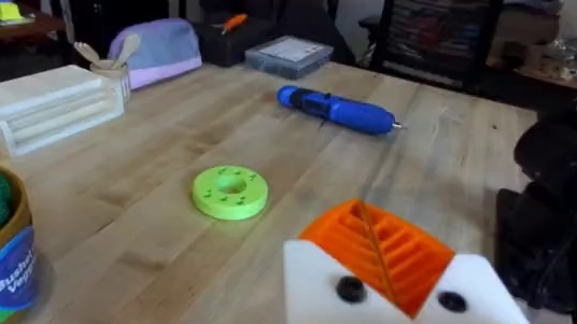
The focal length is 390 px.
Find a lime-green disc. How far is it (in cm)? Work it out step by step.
Position in the image: (228, 188)
Edges: (193, 192), (267, 192)
Span in pixels = 267 - 193 = 74 px
Physical span ≈ 8.6 cm
Depth = focal length · physical span / span in pixels = 390 · 8.6 / 74 = 45.3 cm
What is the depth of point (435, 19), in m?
1.606
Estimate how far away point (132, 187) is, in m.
0.475
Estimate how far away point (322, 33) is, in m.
1.785
